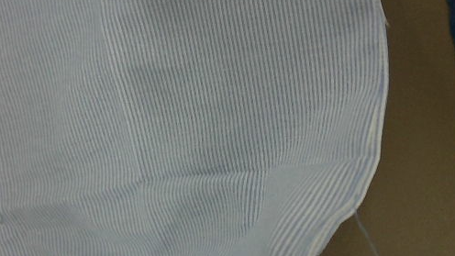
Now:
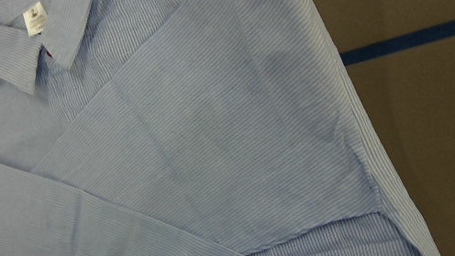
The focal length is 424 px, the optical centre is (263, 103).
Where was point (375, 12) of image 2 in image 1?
out of view
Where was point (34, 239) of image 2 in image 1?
out of view
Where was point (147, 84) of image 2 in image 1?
out of view
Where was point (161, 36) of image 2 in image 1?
out of view
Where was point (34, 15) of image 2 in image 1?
out of view
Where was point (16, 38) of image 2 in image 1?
out of view
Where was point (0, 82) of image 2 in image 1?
out of view
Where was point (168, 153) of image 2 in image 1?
out of view
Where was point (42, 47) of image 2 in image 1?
out of view
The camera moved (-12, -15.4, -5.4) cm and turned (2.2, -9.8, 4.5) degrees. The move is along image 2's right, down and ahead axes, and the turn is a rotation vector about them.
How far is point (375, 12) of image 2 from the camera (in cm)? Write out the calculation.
Same point in image 1: out of view, so can't triangulate
Depth ~ 28.5 cm
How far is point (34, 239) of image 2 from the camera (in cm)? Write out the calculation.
Same point in image 1: out of view, so can't triangulate
Depth ~ 43.1 cm
